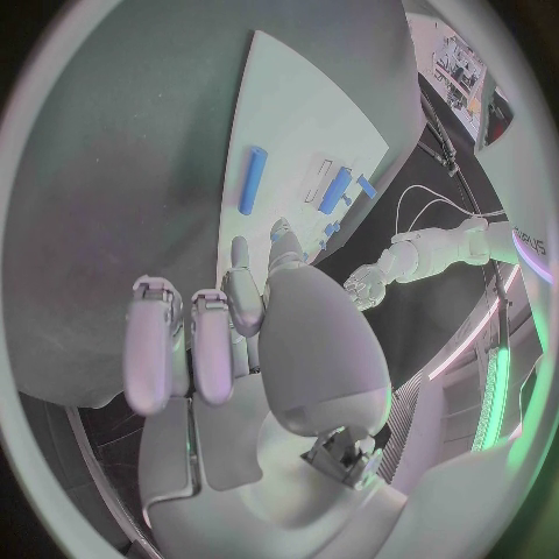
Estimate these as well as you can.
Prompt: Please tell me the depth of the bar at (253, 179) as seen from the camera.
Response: about 11.6 centimetres

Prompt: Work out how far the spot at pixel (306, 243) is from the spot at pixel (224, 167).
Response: about 28.7 centimetres

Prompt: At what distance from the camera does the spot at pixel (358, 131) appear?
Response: about 16.7 centimetres

